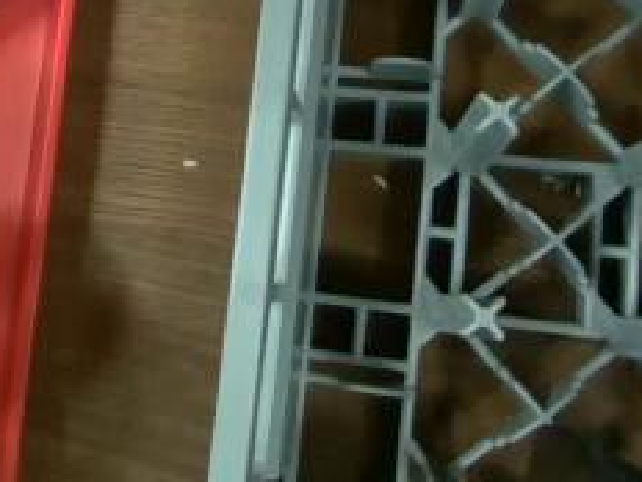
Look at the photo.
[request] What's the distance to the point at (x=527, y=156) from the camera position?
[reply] Its depth is about 311 mm.
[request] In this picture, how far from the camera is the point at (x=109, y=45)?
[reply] Estimated at 337 mm.
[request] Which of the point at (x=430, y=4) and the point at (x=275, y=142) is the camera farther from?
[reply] the point at (x=430, y=4)
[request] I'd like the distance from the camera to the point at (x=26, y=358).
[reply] It's about 327 mm away.
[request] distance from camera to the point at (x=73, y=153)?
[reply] That's 336 mm.
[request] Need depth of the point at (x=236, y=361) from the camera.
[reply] Its depth is about 229 mm.
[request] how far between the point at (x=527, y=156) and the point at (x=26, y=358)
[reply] 190 mm or so.
